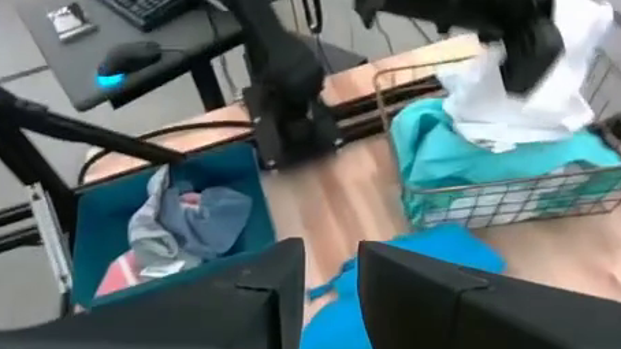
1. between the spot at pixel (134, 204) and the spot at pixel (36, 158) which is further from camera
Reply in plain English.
Between the spot at pixel (134, 204) and the spot at pixel (36, 158), the greater distance from the camera belongs to the spot at pixel (134, 204).
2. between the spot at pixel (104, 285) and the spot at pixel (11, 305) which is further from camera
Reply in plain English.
Between the spot at pixel (104, 285) and the spot at pixel (11, 305), the greater distance from the camera belongs to the spot at pixel (11, 305).
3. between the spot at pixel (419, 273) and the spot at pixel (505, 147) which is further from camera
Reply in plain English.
Between the spot at pixel (419, 273) and the spot at pixel (505, 147), the greater distance from the camera belongs to the spot at pixel (505, 147).
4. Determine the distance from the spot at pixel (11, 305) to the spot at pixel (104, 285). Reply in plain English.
The segment joining the spot at pixel (11, 305) and the spot at pixel (104, 285) has a length of 1.401 metres.
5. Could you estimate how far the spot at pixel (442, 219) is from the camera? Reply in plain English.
Relative to the camera, the spot at pixel (442, 219) sits at a depth of 0.547 metres.
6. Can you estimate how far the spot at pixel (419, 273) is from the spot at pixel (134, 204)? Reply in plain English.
The distance of the spot at pixel (134, 204) from the spot at pixel (419, 273) is about 0.652 metres.
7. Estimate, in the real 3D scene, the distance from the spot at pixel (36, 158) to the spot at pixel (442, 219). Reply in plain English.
The spot at pixel (36, 158) and the spot at pixel (442, 219) are 0.530 metres apart.
